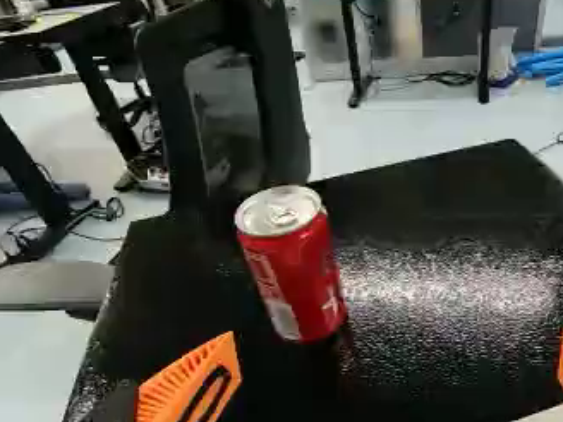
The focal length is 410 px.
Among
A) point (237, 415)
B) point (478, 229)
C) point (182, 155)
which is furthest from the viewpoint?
point (182, 155)

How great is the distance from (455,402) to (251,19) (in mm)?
538

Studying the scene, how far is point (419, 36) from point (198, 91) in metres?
2.80

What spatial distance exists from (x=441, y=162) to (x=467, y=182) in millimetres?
57

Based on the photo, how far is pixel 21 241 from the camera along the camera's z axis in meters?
2.03

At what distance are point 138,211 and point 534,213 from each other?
80.80 inches

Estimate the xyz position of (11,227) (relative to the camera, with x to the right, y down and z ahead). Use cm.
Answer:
(-123.9, 9.6, 236.4)

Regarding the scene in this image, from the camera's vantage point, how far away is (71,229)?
2.17 m

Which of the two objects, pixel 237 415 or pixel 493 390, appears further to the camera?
pixel 237 415

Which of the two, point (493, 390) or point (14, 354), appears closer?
point (493, 390)

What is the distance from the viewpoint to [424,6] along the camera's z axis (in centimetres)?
279.6

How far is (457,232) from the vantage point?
0.36m

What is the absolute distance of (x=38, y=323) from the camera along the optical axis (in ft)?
5.59

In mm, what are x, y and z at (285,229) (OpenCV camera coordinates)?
(4, 11, 250)

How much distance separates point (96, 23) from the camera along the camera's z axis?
200.3 cm

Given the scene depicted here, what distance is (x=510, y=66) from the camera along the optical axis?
8.600 ft

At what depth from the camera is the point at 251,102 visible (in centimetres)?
66.7

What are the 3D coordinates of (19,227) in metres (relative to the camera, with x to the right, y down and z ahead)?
(-1.192, 0.095, 2.340)

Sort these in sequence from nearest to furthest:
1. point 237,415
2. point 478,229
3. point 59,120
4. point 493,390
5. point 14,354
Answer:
point 493,390, point 237,415, point 478,229, point 14,354, point 59,120

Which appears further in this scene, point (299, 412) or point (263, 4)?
point (263, 4)

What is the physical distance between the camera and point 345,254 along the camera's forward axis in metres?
0.38

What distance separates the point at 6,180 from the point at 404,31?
103.74 inches

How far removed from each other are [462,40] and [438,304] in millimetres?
3057
